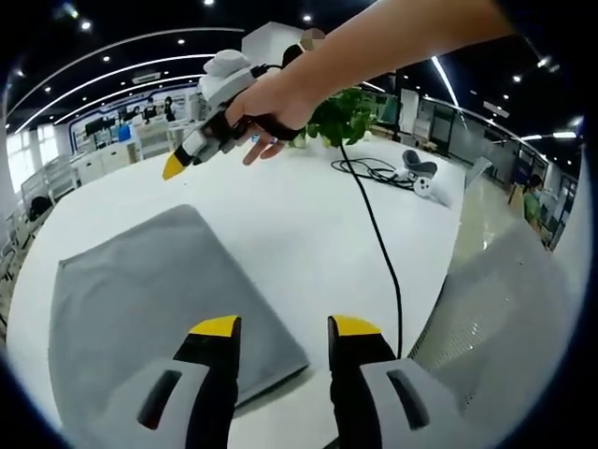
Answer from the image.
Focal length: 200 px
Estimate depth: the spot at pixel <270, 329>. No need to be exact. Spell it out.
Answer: one hundred seventy-six millimetres
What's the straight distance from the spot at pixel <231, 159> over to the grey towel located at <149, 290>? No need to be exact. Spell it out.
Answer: five hundred seventy-six millimetres
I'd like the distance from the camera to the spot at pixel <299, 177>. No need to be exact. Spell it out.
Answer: five hundred thirty-seven millimetres
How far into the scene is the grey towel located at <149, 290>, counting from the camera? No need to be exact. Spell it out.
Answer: one hundred ninety-six millimetres
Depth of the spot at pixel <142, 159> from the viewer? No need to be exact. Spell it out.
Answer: one thousand nine hundred thirty millimetres
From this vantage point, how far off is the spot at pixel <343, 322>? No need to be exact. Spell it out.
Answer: ninety-six millimetres
